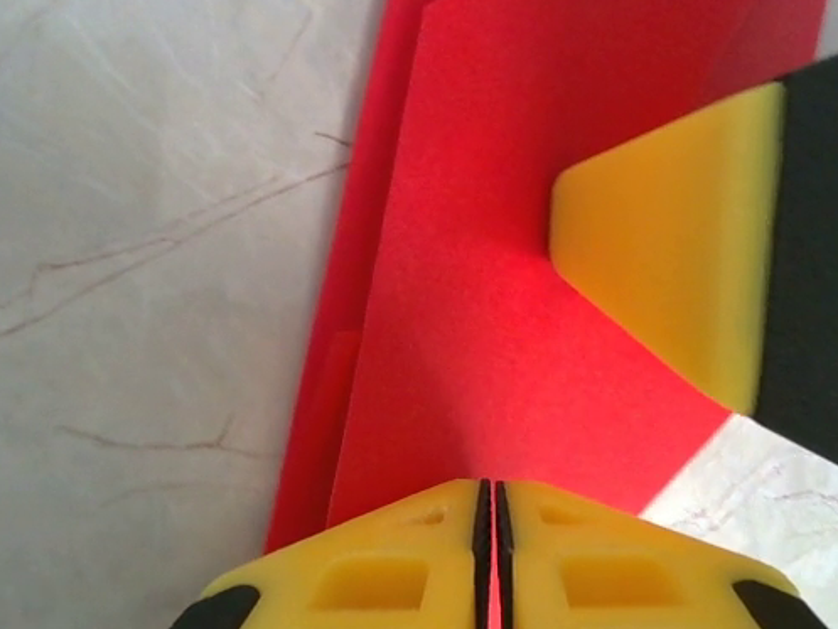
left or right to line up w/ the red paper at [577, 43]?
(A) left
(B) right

B

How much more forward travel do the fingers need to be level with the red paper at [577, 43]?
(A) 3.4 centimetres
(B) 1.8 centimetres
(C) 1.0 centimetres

A

